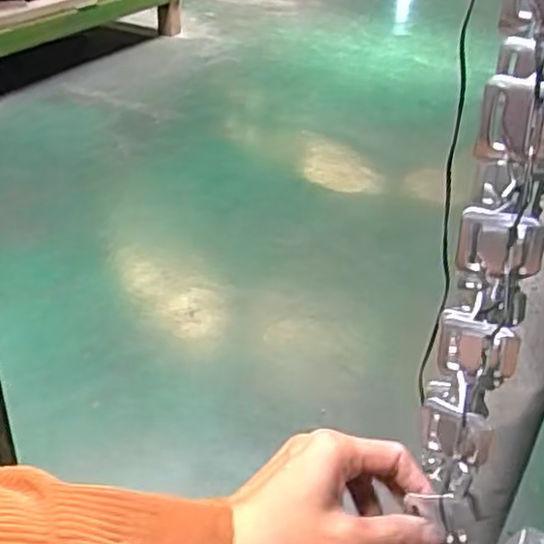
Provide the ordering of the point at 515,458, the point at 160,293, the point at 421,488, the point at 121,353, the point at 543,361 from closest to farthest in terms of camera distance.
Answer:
the point at 421,488
the point at 543,361
the point at 515,458
the point at 121,353
the point at 160,293

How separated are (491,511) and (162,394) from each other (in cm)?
95.1

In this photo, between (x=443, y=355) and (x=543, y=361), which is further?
(x=543, y=361)

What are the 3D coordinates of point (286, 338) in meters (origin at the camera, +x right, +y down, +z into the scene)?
(0.040, 0.188, 1.977)

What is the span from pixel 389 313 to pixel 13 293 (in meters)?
1.070

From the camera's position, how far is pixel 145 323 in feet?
6.548

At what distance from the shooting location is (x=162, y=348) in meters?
1.926

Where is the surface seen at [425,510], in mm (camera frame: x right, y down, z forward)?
(80, 125, 366)

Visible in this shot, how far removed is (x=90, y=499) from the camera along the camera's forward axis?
12.58 inches

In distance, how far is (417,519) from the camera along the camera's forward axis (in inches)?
14.24

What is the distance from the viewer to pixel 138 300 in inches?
81.50

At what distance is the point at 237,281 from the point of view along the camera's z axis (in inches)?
87.41

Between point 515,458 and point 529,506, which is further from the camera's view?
point 529,506

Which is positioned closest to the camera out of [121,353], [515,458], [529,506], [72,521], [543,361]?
[72,521]

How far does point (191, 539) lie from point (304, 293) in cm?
185.3

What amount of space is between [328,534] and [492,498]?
870mm

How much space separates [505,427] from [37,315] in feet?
4.433

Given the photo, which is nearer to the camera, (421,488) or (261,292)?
(421,488)

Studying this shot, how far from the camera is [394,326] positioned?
6.447 ft

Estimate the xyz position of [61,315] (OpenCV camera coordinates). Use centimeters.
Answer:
(-58.8, 11.9, 195.1)

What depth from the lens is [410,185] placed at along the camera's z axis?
2782 millimetres

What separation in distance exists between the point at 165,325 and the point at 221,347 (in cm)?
18.2

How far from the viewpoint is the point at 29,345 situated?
1.835 meters
